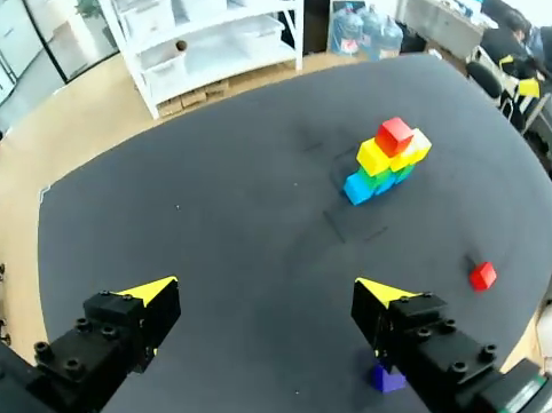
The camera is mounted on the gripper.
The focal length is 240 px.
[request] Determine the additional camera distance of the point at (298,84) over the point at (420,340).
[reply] 0.383 meters
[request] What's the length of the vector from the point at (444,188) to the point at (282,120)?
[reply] 0.302 meters
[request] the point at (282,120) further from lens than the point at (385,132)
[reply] yes
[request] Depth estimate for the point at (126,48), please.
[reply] 0.921 meters
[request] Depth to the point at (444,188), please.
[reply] 0.330 meters
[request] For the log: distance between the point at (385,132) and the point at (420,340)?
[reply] 0.223 meters
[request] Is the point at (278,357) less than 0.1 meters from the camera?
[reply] no
